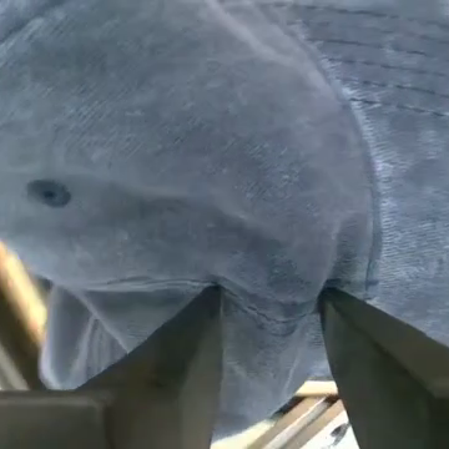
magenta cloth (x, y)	magenta cloth not visible
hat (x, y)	(x=328, y=175)
